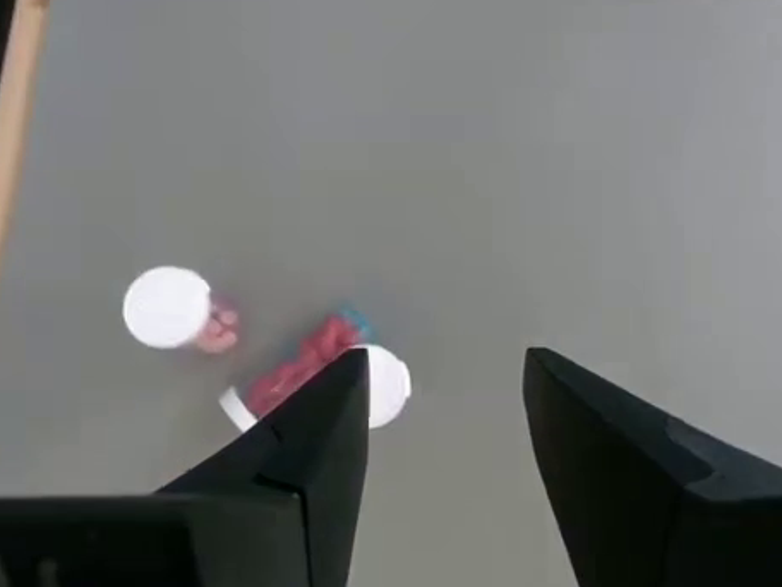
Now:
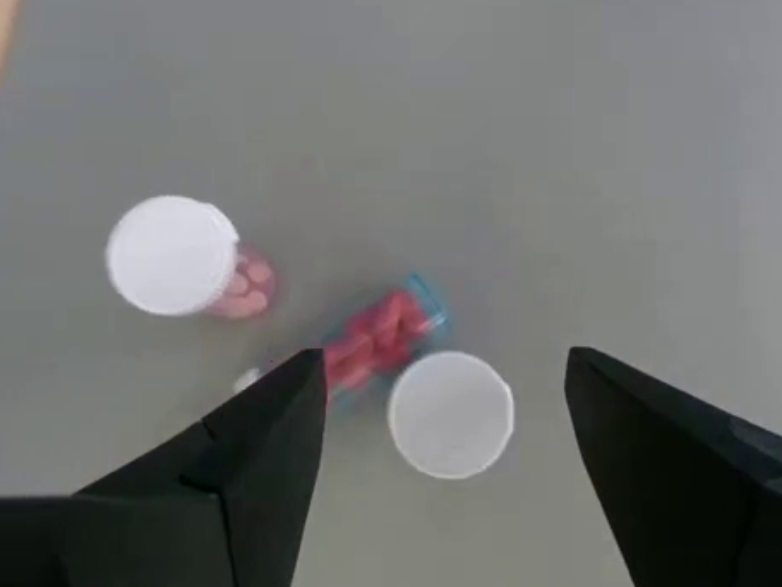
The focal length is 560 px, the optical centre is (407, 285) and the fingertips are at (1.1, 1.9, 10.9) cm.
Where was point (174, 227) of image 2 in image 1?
[167, 288]
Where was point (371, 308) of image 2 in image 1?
[316, 330]
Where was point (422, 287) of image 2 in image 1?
[352, 311]
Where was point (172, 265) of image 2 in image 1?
[169, 313]
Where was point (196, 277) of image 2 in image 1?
[184, 320]
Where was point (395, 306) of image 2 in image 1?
[332, 327]
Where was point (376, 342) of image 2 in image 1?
[321, 354]
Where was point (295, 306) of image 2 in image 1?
[258, 337]
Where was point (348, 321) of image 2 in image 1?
[301, 342]
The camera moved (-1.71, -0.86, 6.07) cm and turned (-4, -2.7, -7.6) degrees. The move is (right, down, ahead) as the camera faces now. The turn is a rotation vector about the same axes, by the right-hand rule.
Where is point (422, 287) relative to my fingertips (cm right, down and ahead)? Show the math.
Match in image 1: (352, 311)
Lens distortion: small
Corrected for the turn = (352, 311) rotated by (4, 2.7, 7.6) degrees = (378, 266)
Shift in x = 378 - 422 = -44 px
Pixels from centre = 378 - 407 = -29 px
Depth = (focal length * move right - pixels from centre * move ahead) / shift = (560 * (-1.71) - (-29) * 6.07) / (-44) = (-957.6 - (-176.03)) / (-44) = -781.57 / (-44) = 17.8 cm
Right of the camera = (x - centre x) * depth / focal length = (422 - 407) * 17.8 / 560 = 0.5 cm
Down from the camera = (y - centre y) * depth / focal length = (287 - 285) * 17.8 / 560 = 0.1 cm
From the fingertips = (right, down, depth) - fingertips = (0.5, 0.1, 17.8) - (1.1, 1.9, 10.9) = (-0.6, -1.8, 6.9) cm
Is that point where the fingertips would close? no
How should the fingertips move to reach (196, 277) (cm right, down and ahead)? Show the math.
Match in image 1: (184, 320)
Lens distortion: small
Corrected for the turn = (184, 320) rotated by (4, 2.7, 7.6) degrees = (214, 253)
Shift in y = 253 - 277 = -24 px
Pixels from centre = 253 - 285 = -32 px
Depth = (focal length * move down - pixels from centre * move ahead) / shift = (560 * (-0.86) - (-32) * 6.07) / (-24) = (-481.6 - (-194.24)) / (-24) = -287.36 / (-24) = 12.0 cm
Right of the camera = (x - centre x) * depth / focal length = (196 - 407) * 12.0 / 560 = -4.5 cm
Down from the camera = (y - centre y) * depth / focal length = (277 - 285) * 12.0 / 560 = -0.2 cm
From the fingertips = (right, down, depth) - fingertips = (-4.5, -0.2, 12.0) - (1.1, 1.9, 10.9) = (-5.6, -2.1, 1.1) cm
Is that point where the fingertips would close? no
